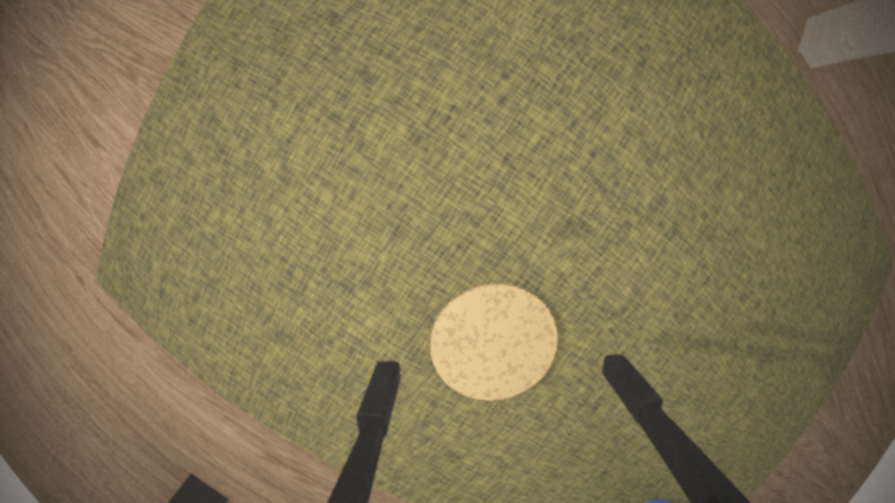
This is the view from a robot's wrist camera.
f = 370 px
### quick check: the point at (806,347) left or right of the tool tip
My answer: right.

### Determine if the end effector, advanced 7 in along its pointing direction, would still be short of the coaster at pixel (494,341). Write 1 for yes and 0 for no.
0

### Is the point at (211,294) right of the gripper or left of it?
Hmm, left.

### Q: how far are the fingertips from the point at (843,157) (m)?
roughly 0.436 m

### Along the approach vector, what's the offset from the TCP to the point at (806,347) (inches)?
Roughly 4.4 in.

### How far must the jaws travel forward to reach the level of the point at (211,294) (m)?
That'd be 0.103 m.

